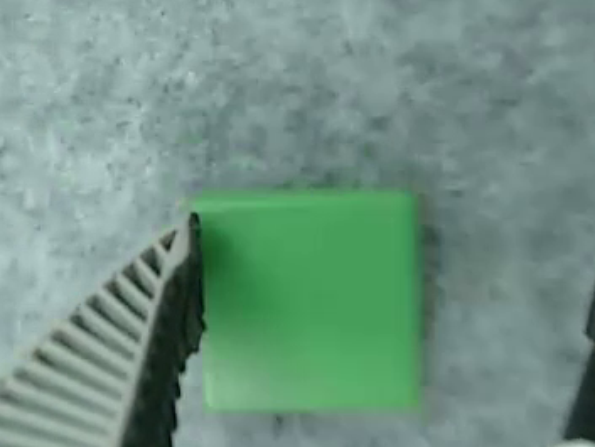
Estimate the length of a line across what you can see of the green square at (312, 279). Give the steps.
True size ≈ 3.6 cm
Opposite edges: (311, 191), (314, 410)
Size in the image = √((314 − 311)² + (410 − 191)²) = 219 px
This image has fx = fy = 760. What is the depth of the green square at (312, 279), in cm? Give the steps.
Distance = focal length × true size / size in the image = 760 × 3.6 / 219 = 12.5 cm
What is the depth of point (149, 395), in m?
0.093
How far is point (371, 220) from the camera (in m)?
0.124
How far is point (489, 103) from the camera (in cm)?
12.7
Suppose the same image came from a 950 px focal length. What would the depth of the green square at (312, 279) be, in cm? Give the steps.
Distance = focal length × true size / size in the image = 950 × 3.6 / 219 = 15.6 cm
